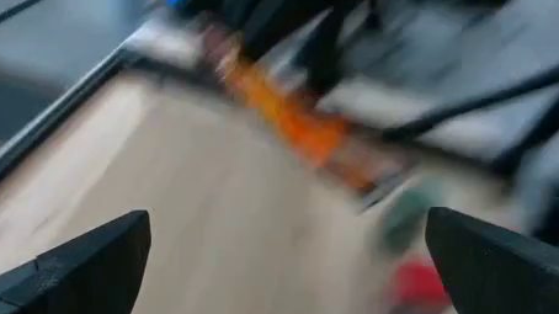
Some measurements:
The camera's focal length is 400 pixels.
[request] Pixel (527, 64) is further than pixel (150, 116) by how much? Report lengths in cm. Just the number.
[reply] 221.2
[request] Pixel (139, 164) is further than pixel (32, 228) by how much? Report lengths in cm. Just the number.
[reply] 11.3
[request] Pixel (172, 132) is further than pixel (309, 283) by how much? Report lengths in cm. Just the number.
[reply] 14.8
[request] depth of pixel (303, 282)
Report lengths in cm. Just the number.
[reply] 49.9
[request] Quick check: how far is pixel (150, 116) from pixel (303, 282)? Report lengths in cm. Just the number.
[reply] 37.4
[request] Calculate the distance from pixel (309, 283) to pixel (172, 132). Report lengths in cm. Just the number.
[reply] 32.6
